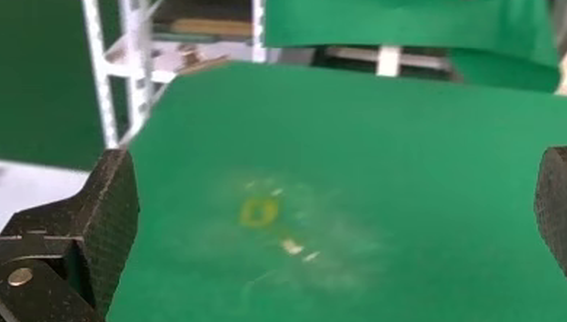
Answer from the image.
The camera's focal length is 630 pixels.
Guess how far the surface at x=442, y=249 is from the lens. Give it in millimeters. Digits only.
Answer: 573
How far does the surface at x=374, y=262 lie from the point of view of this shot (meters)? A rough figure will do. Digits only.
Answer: 0.55
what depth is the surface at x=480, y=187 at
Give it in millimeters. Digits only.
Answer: 646
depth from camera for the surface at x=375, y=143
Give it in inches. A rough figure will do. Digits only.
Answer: 27
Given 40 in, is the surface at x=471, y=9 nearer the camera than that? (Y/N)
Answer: N
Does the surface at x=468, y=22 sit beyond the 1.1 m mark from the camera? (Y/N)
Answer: Y
